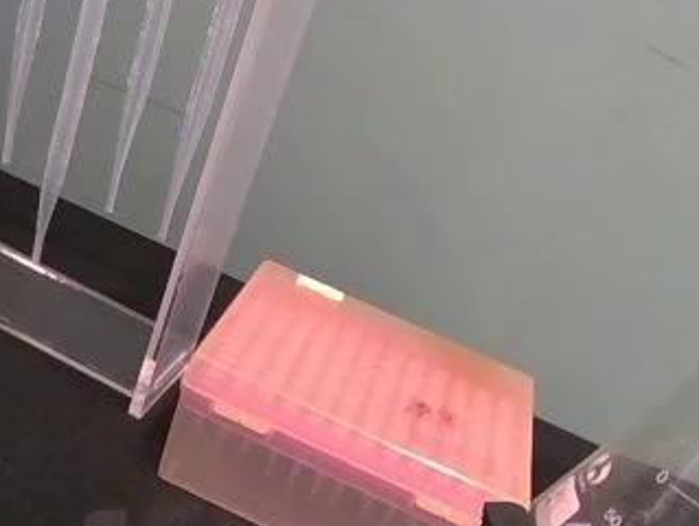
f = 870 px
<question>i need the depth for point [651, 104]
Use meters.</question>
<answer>0.645 m</answer>
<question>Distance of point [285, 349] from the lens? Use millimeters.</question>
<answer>293 mm</answer>
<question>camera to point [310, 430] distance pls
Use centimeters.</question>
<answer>27.1 cm</answer>
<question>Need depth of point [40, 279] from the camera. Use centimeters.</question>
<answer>36.2 cm</answer>
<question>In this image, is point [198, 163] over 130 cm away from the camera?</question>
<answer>nope</answer>
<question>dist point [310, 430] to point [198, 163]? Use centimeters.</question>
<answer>49.1 cm</answer>
